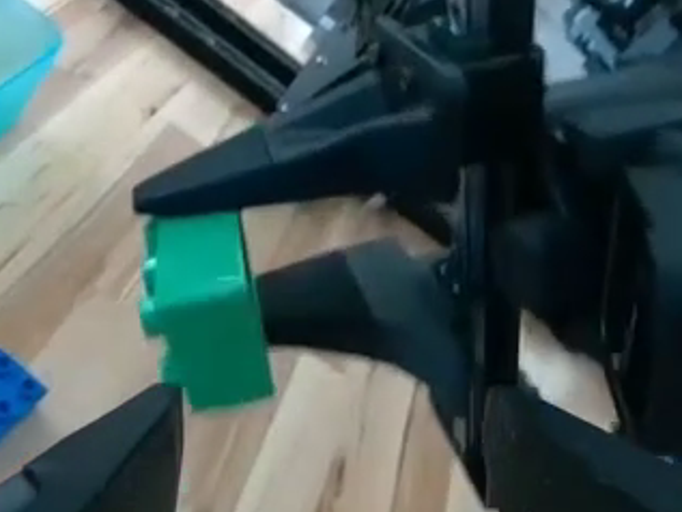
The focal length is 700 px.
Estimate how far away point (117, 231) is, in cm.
43.0
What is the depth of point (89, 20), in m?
0.53
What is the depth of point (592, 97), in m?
0.17
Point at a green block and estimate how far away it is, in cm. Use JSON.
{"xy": [203, 308], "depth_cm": 13.7}
